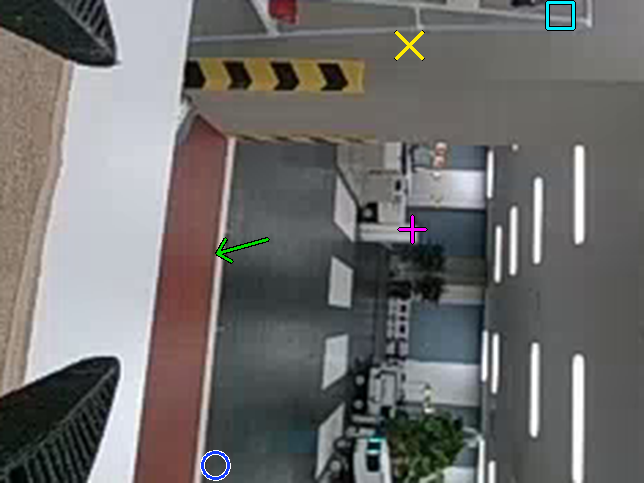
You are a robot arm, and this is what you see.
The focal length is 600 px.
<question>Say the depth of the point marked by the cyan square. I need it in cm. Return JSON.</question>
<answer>{"answer_cm": 207}</answer>
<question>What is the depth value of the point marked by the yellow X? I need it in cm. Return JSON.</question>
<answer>{"answer_cm": 218}</answer>
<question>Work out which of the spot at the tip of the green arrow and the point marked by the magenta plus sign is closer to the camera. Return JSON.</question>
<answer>{"answer": "spot at the tip of the green arrow"}</answer>
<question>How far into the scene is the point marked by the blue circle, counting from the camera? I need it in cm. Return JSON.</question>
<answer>{"answer_cm": 341}</answer>
